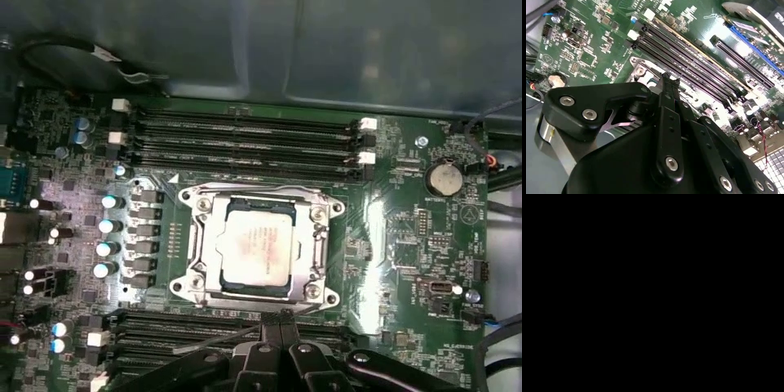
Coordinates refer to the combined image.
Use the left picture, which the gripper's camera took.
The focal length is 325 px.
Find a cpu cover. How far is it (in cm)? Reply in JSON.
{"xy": [208, 245], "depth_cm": 19.3}
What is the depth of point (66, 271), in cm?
19.7
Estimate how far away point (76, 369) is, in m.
0.192
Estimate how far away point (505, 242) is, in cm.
21.6
